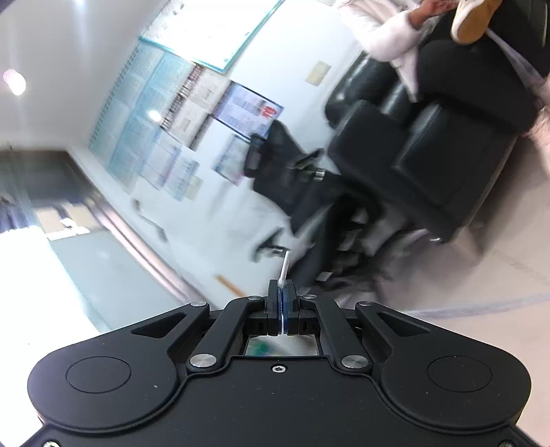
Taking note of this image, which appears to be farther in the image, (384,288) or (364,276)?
(384,288)

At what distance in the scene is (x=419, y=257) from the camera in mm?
1010

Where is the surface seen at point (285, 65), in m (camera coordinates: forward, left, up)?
(1.417, -0.046, 1.015)

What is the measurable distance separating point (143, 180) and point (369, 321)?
2.089m

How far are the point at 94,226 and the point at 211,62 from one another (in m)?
1.453

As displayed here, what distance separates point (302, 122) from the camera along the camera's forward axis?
4.762 ft

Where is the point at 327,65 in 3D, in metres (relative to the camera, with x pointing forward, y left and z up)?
(1.348, -0.305, 0.984)

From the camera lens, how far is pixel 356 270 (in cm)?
90.5

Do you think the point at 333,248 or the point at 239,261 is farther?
the point at 239,261

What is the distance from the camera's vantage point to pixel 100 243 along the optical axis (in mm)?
1453

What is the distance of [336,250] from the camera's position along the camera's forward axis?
0.959 metres

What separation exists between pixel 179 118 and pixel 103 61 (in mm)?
1049

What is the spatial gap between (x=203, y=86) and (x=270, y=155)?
31.36 inches

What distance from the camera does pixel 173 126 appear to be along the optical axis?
66.30 inches

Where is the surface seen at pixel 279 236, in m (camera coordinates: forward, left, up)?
(1.437, -0.012, -0.056)

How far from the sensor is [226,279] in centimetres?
174.5

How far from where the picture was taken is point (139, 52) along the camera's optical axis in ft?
5.417

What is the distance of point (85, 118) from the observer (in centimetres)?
180.5

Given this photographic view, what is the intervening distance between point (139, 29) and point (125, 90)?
596mm

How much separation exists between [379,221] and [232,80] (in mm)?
1291

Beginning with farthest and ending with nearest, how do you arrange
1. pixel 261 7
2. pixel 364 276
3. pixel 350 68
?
1. pixel 261 7
2. pixel 350 68
3. pixel 364 276

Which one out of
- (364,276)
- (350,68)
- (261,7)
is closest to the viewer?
(364,276)
